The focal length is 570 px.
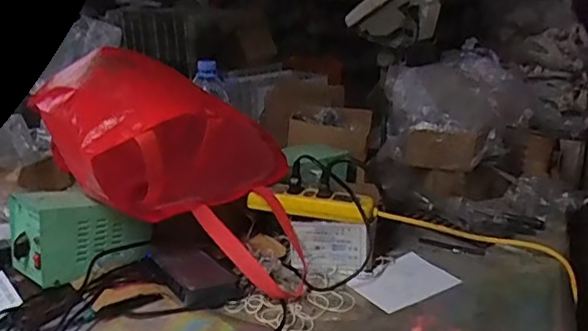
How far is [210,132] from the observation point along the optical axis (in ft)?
2.29

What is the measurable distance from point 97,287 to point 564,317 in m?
0.56

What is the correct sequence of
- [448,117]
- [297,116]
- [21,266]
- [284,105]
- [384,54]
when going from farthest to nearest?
[284,105]
[384,54]
[297,116]
[448,117]
[21,266]

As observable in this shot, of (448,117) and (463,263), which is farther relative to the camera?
(448,117)

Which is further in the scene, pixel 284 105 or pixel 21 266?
pixel 284 105

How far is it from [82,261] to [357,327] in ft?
1.12

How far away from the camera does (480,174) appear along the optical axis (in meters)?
0.96

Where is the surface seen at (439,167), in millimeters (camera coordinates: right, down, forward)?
(240, 2, 938)

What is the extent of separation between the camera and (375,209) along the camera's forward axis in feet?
2.51

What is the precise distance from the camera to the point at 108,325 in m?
0.63

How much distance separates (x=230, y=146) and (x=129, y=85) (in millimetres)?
146

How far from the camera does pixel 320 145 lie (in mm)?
994

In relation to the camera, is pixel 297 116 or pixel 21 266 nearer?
pixel 21 266

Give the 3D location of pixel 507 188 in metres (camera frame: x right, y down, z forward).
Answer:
(0.360, 0.038, 0.962)

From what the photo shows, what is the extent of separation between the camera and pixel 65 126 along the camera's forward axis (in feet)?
2.24

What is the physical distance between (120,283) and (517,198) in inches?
24.09

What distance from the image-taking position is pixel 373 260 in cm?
76.9

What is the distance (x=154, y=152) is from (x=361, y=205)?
11.25 inches

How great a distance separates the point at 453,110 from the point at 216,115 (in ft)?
1.49

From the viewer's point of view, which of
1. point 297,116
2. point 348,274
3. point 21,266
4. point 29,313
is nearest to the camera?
point 29,313

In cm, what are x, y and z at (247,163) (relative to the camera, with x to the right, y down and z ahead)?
(-6.4, -0.2, 78.5)

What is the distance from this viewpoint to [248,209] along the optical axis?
796mm

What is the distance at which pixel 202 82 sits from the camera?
912 millimetres
